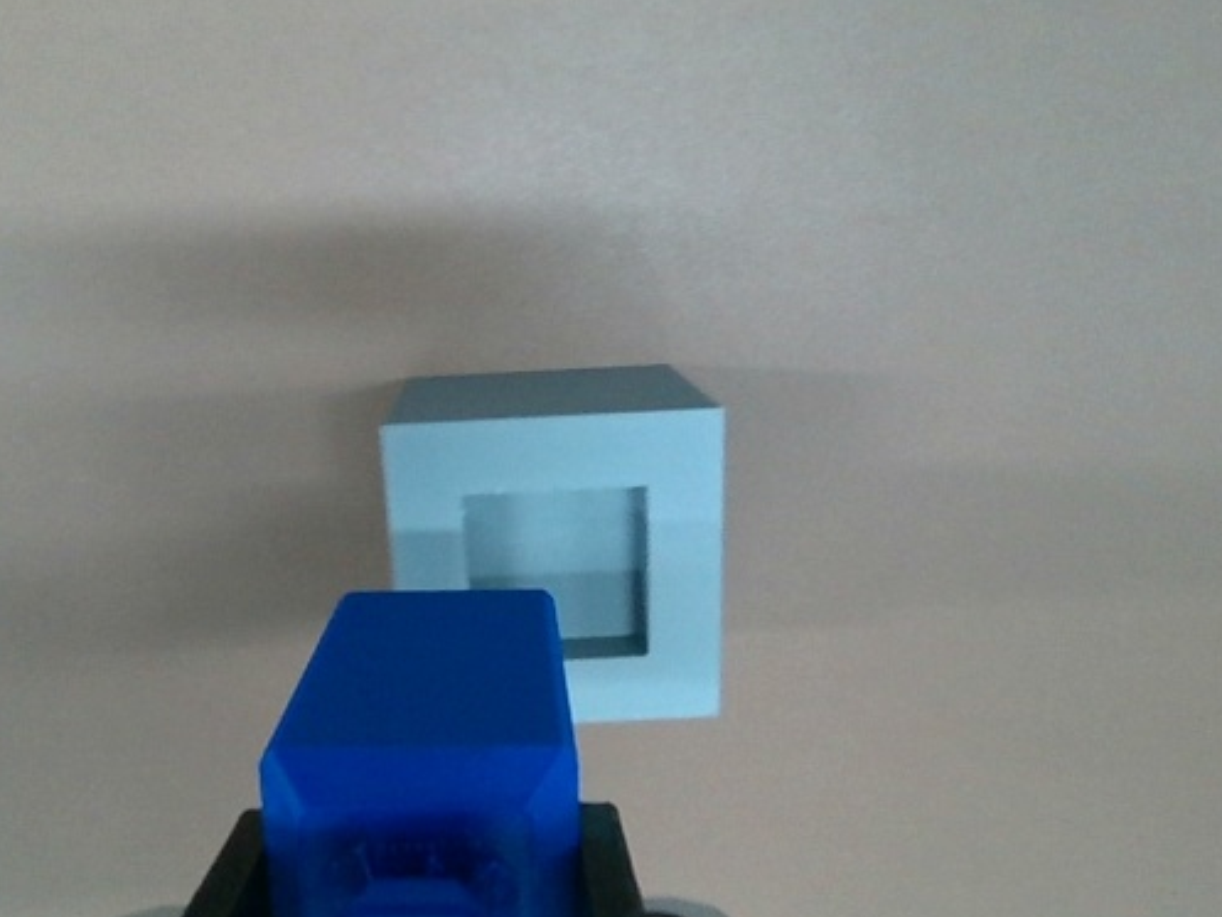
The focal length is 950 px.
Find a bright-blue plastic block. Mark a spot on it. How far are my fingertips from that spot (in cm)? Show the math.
Where the fingertips would meet: at (435, 828), depth ≈ 15.5 cm
Bright-blue plastic block: at (421, 758), depth ≈ 13.7 cm
Forward = object depth - fingertip depth = 13.7 - 15.5 = -1.8 cm
Right of the fingertips ≈ -0.1 cm
Down from the fingertips ≈ -1.6 cm
Total distance = sqrt(forward^2 + right^2 + down^2) = sqrt((-1.8)^2 + (-0.1)^2 + (-1.6)^2) = 2.4 cm
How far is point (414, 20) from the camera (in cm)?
29.9
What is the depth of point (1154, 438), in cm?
33.6
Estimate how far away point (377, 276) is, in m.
0.319
